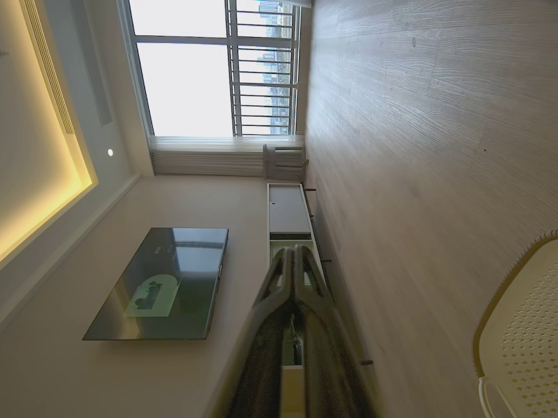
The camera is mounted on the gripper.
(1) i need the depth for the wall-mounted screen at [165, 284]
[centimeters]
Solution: 206.1 cm
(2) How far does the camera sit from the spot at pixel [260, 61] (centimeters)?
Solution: 359.0 cm
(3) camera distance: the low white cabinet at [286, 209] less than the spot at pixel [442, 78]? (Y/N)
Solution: N
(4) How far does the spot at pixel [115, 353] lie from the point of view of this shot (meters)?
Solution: 1.712 m
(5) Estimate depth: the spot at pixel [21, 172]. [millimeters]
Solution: 2404 mm
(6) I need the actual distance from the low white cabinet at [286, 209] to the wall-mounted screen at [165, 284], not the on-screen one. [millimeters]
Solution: 1091 mm
